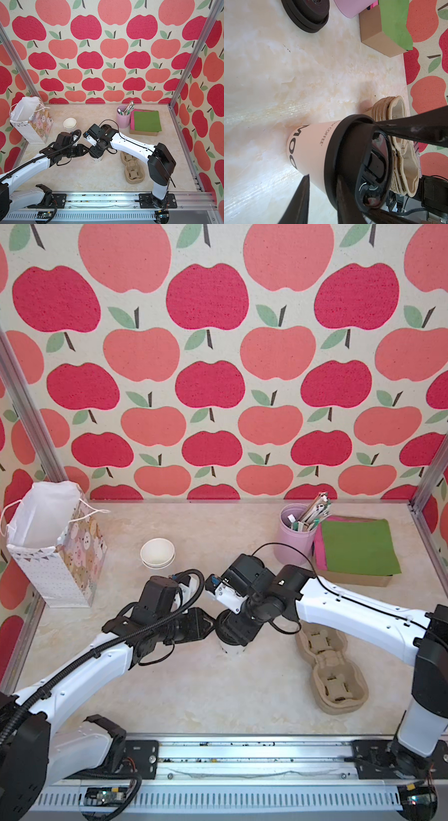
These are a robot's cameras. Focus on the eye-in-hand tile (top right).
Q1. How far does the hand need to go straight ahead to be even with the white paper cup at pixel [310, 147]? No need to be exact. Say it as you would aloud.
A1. four centimetres

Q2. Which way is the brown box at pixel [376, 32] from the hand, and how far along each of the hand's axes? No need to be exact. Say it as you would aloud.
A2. thirteen centimetres to the right, eleven centimetres up and thirty centimetres forward

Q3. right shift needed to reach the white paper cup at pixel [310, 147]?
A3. no

